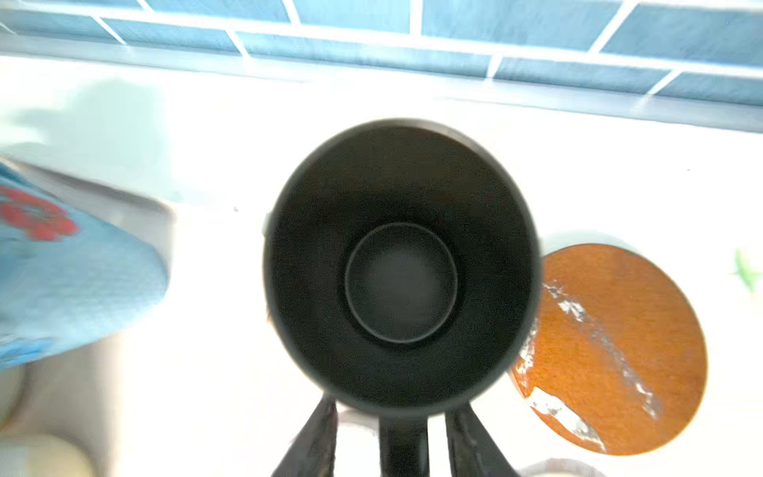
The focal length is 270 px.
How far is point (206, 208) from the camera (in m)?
0.19
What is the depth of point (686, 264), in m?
0.17
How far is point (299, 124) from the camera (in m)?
0.20
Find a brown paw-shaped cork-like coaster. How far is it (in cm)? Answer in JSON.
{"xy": [610, 368], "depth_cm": 15.4}
